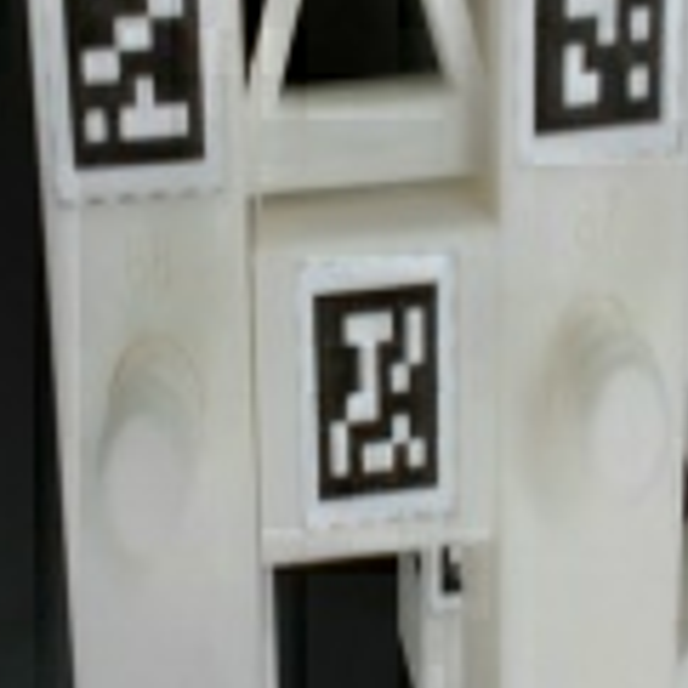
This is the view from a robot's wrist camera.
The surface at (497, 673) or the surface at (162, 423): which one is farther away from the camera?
surface at (497, 673)
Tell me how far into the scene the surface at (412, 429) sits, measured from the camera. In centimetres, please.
14.6
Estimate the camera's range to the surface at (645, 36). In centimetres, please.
13.9
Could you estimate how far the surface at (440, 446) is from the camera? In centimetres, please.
14.6
